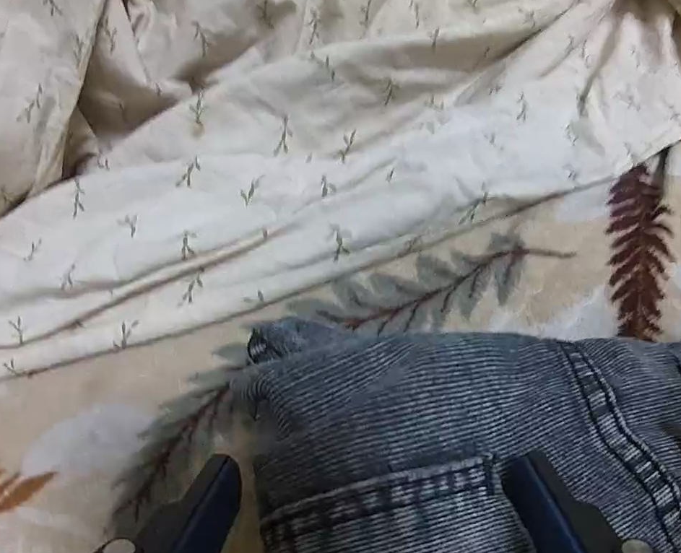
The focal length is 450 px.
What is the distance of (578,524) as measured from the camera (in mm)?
64

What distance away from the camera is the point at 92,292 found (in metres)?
0.210

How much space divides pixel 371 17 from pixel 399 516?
0.290 meters

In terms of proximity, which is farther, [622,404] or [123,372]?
[123,372]

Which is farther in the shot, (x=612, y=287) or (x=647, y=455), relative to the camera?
(x=612, y=287)

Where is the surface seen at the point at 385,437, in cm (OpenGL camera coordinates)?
(1.1, -3.8, -10.0)

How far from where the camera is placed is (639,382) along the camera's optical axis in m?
0.107

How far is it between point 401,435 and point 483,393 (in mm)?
25

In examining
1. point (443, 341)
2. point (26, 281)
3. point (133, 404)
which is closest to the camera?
point (443, 341)

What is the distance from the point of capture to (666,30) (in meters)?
0.249

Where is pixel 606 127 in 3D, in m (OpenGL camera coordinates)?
(0.184, 0.113, -0.262)

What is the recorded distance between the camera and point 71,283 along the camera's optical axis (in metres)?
0.210

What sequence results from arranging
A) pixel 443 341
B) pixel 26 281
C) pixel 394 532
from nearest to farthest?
1. pixel 394 532
2. pixel 443 341
3. pixel 26 281

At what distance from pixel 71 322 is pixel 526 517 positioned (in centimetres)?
22.7

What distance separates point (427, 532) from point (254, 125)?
24.2 centimetres

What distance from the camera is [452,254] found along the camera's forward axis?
0.216m

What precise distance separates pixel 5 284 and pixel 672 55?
0.500 m

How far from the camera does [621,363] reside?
113 millimetres

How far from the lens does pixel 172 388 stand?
0.184m

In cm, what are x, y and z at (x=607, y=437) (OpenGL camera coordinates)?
(7.1, -4.1, -9.7)

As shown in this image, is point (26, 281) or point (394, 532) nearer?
point (394, 532)

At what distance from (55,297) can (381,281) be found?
179 millimetres

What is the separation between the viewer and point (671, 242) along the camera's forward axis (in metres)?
0.215
